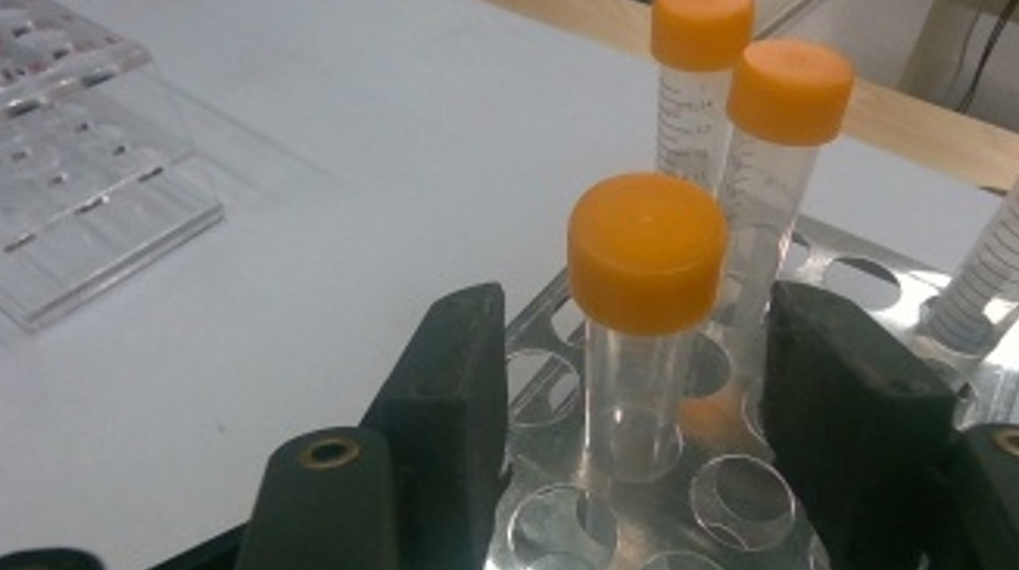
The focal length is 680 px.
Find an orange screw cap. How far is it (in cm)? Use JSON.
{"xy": [702, 4], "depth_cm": 13.5}
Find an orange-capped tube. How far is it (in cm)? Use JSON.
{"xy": [646, 235], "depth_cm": 8.5}
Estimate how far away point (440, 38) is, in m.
0.38
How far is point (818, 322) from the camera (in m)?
0.09
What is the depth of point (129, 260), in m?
0.25
